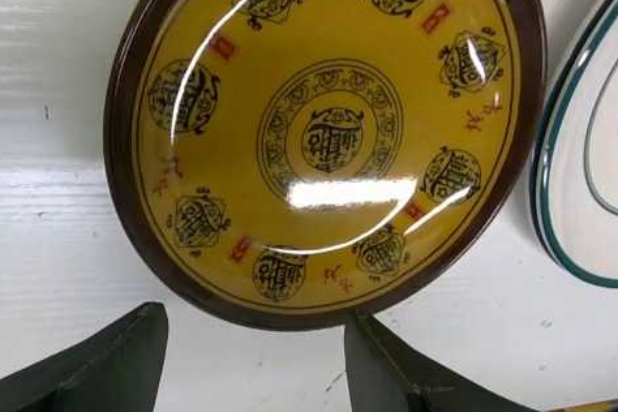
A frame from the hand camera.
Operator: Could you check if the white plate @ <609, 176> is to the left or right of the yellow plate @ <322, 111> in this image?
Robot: right
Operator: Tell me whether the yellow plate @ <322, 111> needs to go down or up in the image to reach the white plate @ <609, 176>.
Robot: down
